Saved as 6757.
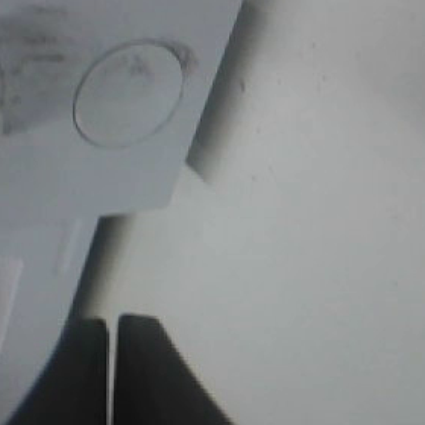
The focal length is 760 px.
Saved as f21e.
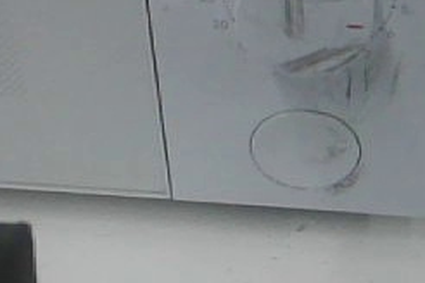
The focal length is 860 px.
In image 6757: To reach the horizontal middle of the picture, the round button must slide right.
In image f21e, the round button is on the right.
